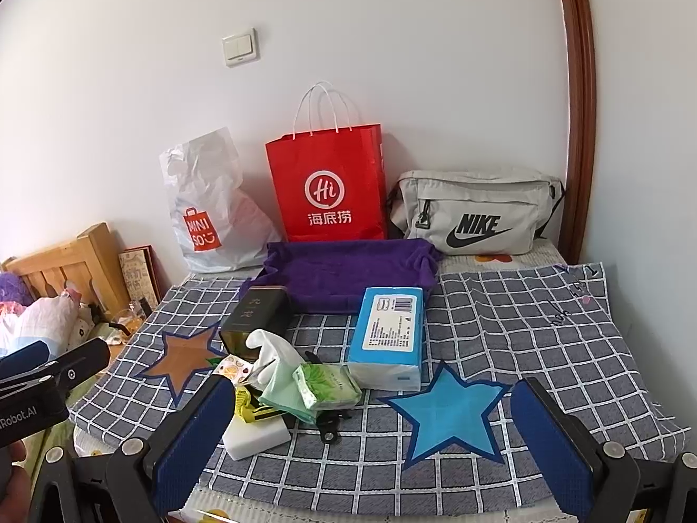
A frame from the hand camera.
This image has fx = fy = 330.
To guard the green tissue pack @ [327, 386] against a sideways collision with the grey Nike pouch, on which side of the green tissue pack @ [327, 386] should a bumper go, right or left?
A: right
B: left
A: right
Treating the image as a 2D array with row 0 at the bottom, is the green tissue pack @ [327, 386] in a lower-numbered row than the grey Nike pouch?
A: no
B: yes
B: yes
If the grey Nike pouch were slid sideways to the nearer side edge of the photo, which edge would it reach, left or right?
A: left
B: right
B: right
Would a sticker reading 'bigger of the pair' be misplaced if it went on the grey Nike pouch rather than the blue tissue pack @ [385, 350]?
A: no
B: yes
A: no
Starting a slow downward pan at the top of the picture, which would a viewer see before the other: the grey Nike pouch or the green tissue pack @ [327, 386]?
A: the green tissue pack
B: the grey Nike pouch
B: the grey Nike pouch
